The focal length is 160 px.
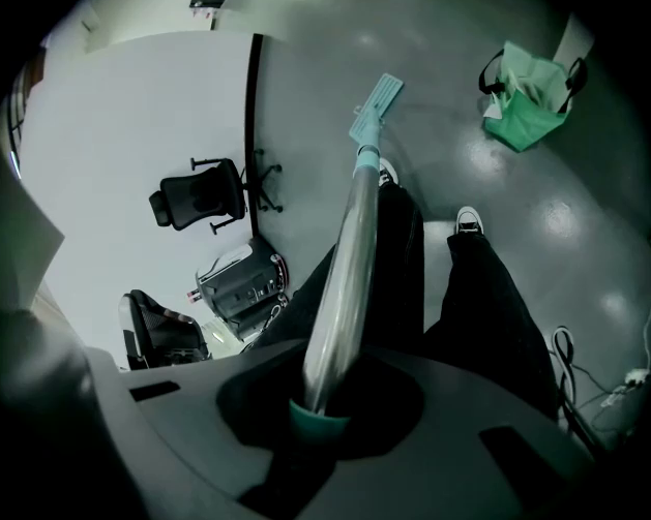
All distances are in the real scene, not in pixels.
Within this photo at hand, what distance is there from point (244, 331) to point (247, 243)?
1.429 m

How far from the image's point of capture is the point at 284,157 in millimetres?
1186

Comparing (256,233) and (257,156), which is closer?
(257,156)

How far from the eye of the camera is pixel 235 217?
1.307m

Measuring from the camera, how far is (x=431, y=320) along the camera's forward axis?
79.1 cm

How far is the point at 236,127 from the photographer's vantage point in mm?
1219

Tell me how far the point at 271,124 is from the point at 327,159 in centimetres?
80.9

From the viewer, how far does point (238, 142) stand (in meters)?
1.337

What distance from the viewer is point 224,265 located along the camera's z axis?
1.819 m

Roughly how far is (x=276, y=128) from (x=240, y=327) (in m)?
2.658

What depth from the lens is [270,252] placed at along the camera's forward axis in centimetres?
206.7

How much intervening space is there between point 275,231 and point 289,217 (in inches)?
16.76

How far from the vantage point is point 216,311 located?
1.602 m

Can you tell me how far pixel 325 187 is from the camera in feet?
3.337

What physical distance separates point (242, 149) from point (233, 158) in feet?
0.487

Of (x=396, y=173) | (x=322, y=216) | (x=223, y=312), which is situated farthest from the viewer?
(x=223, y=312)

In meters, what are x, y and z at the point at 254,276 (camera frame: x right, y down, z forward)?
(-0.881, 0.205, 1.828)

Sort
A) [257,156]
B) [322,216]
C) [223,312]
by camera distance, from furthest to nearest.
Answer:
1. [223,312]
2. [257,156]
3. [322,216]

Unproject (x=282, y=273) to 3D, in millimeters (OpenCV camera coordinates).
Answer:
(-581, 180, 2044)

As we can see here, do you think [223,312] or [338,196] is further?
[223,312]

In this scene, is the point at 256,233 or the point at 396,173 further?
the point at 256,233

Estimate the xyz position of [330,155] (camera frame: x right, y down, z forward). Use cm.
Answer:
(3.3, -65.4, 87.0)

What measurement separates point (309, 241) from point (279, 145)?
0.909 metres
